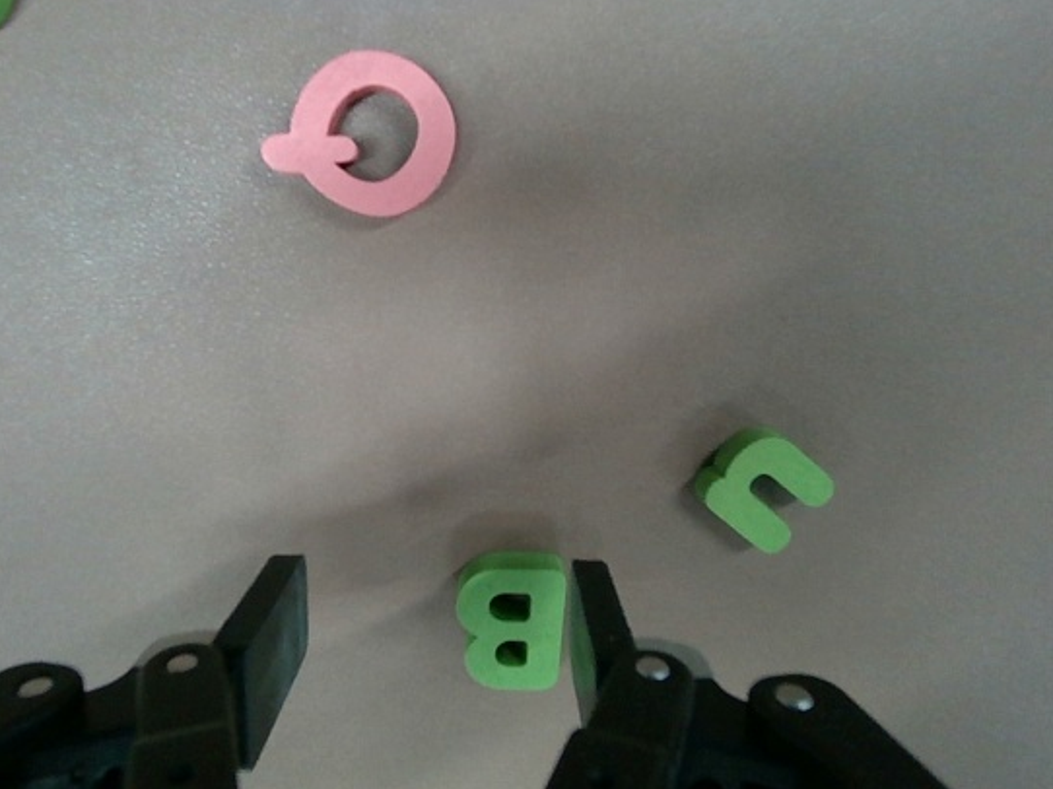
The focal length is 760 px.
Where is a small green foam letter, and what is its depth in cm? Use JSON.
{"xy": [509, 597], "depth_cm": 17.8}
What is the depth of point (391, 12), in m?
0.15
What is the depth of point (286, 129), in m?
0.16
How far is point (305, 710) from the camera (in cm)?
18.2
